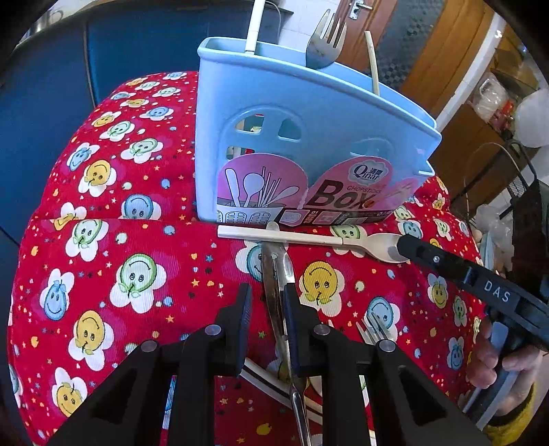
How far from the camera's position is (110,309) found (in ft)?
0.322

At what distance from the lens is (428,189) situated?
25.1 cm

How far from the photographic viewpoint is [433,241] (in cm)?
18.9

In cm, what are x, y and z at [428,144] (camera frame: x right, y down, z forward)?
(10.1, -5.8, 9.8)

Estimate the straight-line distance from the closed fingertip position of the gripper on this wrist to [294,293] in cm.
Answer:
2.9

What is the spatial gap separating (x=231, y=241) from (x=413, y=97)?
4.939ft

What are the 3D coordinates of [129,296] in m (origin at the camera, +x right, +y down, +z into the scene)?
(-0.087, 0.038, 0.106)

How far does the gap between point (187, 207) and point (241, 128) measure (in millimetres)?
99

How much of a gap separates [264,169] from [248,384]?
0.388 ft

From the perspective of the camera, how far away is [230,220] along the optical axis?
0.483ft

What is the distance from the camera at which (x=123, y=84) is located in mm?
236

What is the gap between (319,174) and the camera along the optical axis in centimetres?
11.3

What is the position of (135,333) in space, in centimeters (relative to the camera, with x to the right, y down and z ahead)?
(-7.9, 5.8, 9.7)

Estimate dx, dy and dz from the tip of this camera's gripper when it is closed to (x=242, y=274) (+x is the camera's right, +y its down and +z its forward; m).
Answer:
(-0.017, -0.010, 0.001)

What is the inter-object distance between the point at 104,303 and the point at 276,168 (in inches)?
5.21

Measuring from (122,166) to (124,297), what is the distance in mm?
118

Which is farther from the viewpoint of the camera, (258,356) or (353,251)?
(353,251)

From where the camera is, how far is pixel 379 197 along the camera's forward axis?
0.145 meters

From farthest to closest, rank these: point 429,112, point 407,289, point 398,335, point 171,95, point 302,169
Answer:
1. point 429,112
2. point 171,95
3. point 407,289
4. point 398,335
5. point 302,169

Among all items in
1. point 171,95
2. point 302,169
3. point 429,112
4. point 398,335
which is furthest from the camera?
point 429,112

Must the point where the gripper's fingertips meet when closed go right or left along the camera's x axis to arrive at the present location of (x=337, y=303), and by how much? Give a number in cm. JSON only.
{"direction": "right", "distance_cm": 4.6}

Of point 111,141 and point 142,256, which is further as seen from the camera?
point 111,141

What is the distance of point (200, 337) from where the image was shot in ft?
0.235

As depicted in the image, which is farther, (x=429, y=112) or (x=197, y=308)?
(x=429, y=112)

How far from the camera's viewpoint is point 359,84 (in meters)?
0.119

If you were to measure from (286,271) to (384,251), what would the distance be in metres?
0.089

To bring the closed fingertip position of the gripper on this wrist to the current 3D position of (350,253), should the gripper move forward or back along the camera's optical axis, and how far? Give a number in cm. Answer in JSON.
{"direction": "forward", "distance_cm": 2.6}
